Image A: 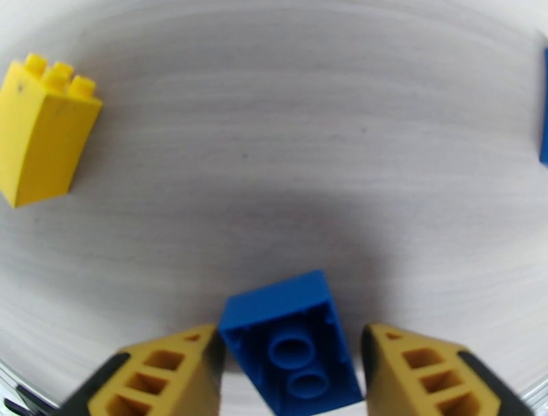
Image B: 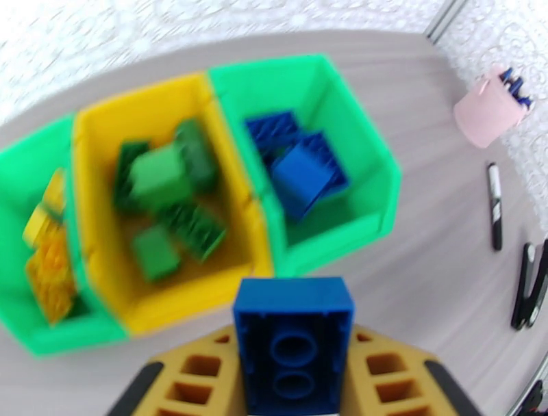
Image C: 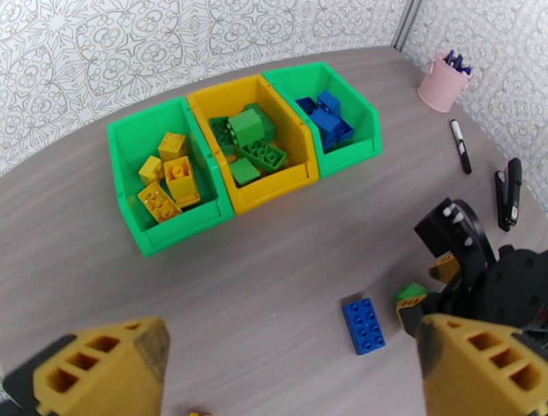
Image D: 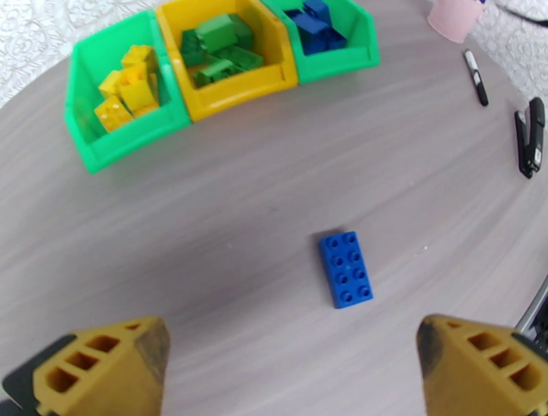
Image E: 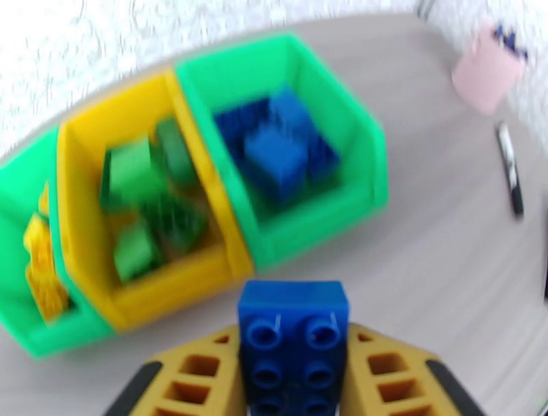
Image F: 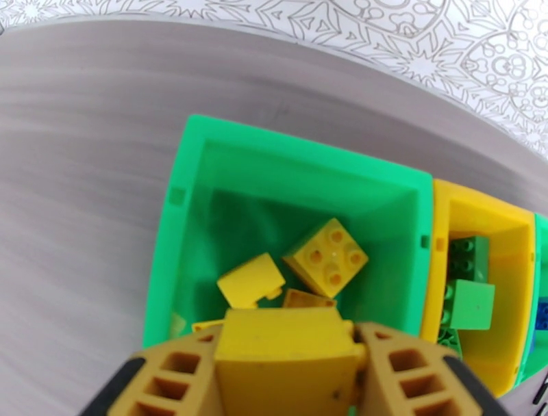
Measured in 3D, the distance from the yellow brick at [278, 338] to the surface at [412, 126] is 226 mm.
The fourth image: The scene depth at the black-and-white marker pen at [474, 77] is 377 mm.
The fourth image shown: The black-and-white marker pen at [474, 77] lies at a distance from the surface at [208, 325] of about 534 mm.
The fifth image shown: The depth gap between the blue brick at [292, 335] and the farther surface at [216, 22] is 277 mm.
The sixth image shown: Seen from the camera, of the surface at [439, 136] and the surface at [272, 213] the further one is the surface at [439, 136].
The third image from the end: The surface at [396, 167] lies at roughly 298 mm from the camera.
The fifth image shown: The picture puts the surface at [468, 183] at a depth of 281 mm.
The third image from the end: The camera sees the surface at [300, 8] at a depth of 368 mm.
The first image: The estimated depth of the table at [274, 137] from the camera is 84 mm.
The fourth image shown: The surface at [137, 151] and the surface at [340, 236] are 228 mm apart.
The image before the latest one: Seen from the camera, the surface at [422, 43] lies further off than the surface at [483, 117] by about 65 mm.
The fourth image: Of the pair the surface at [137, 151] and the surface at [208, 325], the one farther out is the surface at [137, 151].
